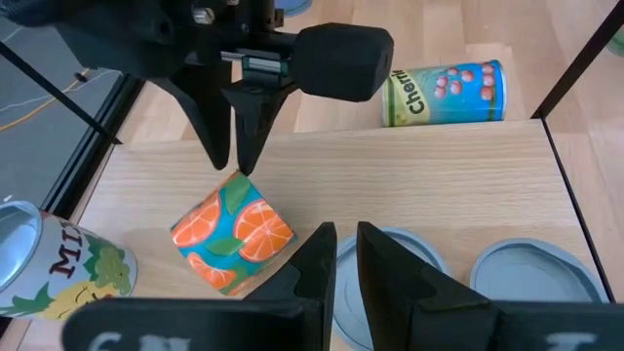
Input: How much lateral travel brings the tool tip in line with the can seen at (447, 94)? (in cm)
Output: 9.8cm right.
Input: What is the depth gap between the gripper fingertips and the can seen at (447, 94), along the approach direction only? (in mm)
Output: 172mm.
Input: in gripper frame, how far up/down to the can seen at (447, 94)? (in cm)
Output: 3.3cm up.
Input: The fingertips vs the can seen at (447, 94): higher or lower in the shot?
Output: Lower.
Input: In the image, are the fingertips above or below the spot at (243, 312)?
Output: Above.
